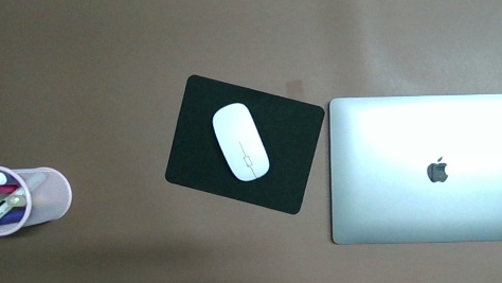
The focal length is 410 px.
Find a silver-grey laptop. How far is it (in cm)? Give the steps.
Position in the image: (429, 167)
Edges: (435, 96), (438, 240)
Size in pixels = sqrt((438 - 435)^2 + (240 - 96)^2) = 144 px
Physical size: about 20.8 cm
Distance from the camera = focal length * physical size / size in pixels = 410 * 20.8 / 144 = 59.2 cm
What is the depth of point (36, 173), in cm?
57.9
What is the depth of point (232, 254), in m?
0.617
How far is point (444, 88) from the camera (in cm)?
59.0
